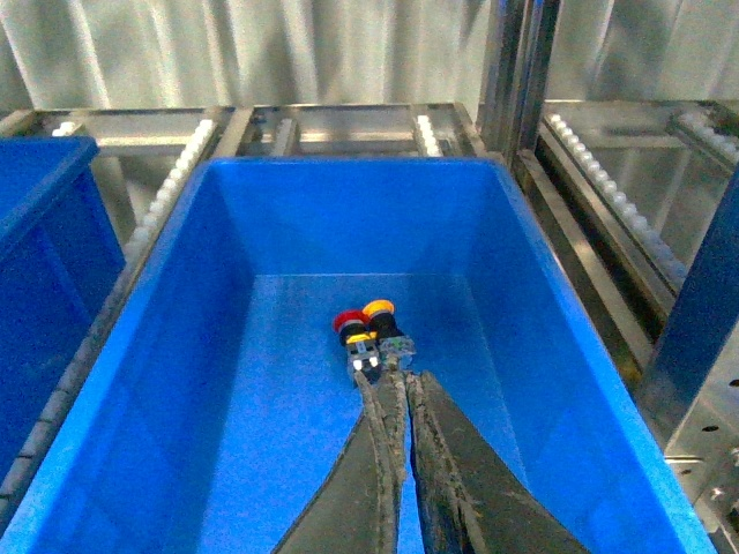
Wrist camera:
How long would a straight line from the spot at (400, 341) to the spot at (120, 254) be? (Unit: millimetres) About 403mm
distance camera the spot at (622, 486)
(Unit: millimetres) About 264mm
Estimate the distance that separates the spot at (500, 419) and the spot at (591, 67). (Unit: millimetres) About 908mm
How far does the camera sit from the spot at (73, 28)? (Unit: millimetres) About 998mm
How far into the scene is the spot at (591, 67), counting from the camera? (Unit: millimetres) About 1008mm
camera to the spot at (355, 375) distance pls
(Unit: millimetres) About 473mm
